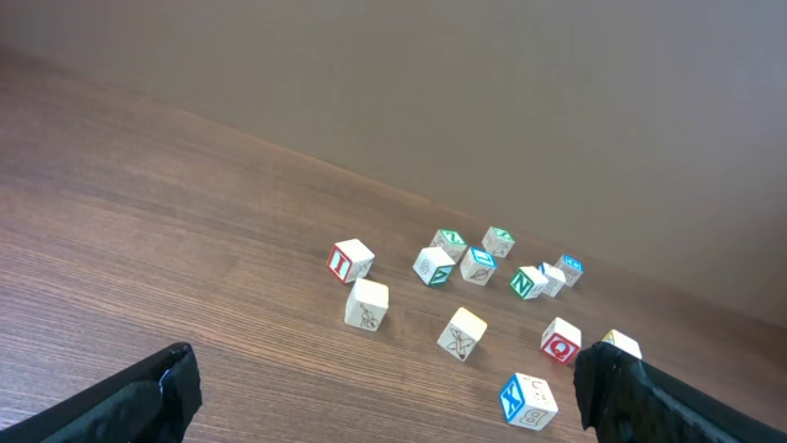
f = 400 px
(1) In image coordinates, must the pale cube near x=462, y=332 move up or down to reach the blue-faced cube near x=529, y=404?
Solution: down
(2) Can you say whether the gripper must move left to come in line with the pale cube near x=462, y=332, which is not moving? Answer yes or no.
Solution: no
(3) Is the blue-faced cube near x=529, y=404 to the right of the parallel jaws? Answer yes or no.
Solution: yes
